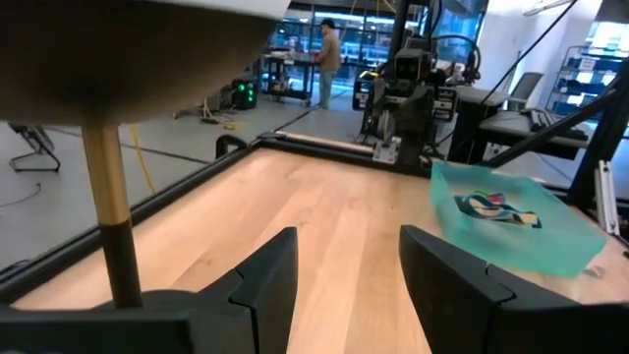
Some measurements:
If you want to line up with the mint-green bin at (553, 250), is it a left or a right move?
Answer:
right
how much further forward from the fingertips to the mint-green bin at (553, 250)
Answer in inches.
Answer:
~10.0 in
